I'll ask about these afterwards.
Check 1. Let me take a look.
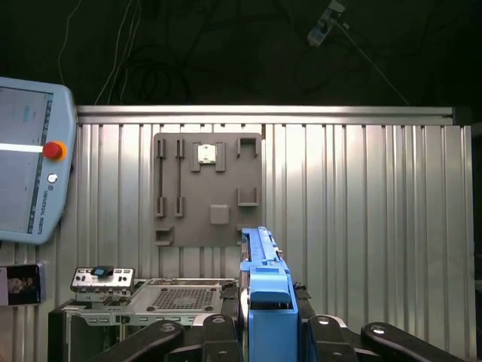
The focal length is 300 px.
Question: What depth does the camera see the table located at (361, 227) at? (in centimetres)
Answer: ~58.1 cm

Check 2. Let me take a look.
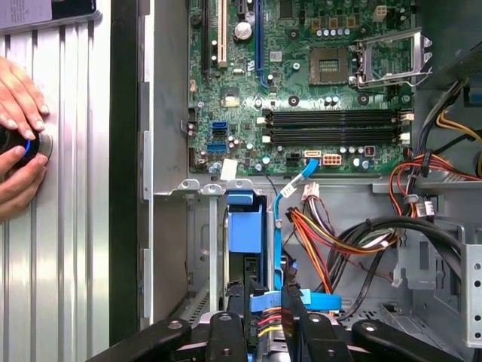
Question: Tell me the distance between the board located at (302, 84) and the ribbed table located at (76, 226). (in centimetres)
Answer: ~33.2 cm

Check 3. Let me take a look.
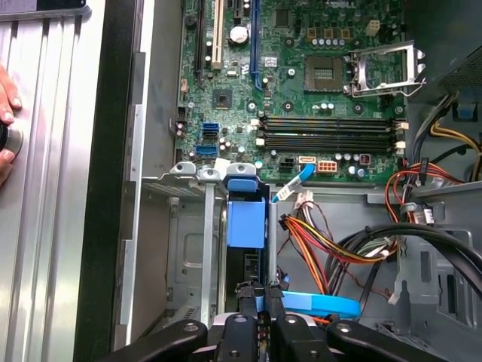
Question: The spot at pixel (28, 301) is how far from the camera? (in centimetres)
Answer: ~32.7 cm

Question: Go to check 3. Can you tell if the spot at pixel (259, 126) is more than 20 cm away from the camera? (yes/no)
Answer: Yes

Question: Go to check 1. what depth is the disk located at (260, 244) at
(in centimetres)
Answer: ~20.6 cm

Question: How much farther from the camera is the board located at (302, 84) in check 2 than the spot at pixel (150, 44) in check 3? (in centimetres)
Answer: 15.8 cm

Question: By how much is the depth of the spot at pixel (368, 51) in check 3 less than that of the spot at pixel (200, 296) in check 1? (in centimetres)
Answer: 14.4 cm

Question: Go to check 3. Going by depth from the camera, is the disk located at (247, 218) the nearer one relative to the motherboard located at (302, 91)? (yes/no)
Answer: Yes

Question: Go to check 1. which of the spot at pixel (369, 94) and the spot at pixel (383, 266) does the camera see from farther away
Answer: The spot at pixel (369, 94)

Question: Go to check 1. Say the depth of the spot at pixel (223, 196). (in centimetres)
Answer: ~56.9 cm

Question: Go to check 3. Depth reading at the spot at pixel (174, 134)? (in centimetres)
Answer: ~32.5 cm

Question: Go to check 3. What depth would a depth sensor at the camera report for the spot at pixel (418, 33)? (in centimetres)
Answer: ~30.8 cm

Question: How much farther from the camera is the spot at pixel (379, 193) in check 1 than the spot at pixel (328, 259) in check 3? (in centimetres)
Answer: 31.0 cm

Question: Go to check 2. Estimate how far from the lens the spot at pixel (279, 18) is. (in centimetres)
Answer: ~33.9 cm

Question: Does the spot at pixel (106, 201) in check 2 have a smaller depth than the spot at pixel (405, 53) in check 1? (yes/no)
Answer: Yes

